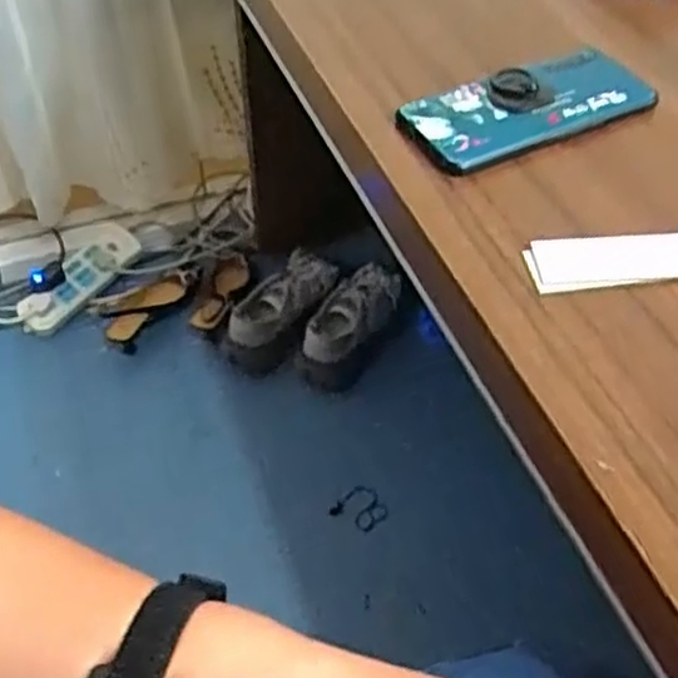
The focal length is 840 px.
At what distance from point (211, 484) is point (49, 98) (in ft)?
2.184

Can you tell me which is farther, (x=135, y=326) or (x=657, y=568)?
(x=135, y=326)

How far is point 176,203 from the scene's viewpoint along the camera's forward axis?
60.50 inches

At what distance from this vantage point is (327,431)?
1317 millimetres

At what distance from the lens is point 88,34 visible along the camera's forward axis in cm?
128.7

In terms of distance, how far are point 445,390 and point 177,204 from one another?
0.624m

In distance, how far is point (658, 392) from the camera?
399 mm

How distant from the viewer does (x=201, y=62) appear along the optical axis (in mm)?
1386

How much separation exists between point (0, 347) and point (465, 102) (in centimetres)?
107.0

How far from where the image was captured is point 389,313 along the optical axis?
1.342 metres

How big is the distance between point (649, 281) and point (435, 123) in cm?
16.5

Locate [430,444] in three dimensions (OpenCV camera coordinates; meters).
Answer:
(0.131, 0.151, 1.224)

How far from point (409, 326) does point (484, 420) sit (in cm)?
20.4

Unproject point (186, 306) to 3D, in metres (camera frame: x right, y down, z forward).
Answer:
(-0.258, -0.055, 1.412)

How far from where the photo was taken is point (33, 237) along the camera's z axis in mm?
1451

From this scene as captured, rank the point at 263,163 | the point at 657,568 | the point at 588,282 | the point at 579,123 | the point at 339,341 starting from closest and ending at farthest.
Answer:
the point at 657,568
the point at 588,282
the point at 579,123
the point at 339,341
the point at 263,163

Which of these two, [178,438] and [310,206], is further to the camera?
[310,206]

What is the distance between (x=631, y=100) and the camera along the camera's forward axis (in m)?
0.544

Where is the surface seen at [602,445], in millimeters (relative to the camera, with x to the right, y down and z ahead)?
(118, 48, 384)

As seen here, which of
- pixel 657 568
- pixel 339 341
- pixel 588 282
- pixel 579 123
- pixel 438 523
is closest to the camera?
pixel 657 568

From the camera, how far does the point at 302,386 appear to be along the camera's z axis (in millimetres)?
1355

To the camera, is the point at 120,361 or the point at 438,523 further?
the point at 120,361

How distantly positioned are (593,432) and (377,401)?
917 millimetres
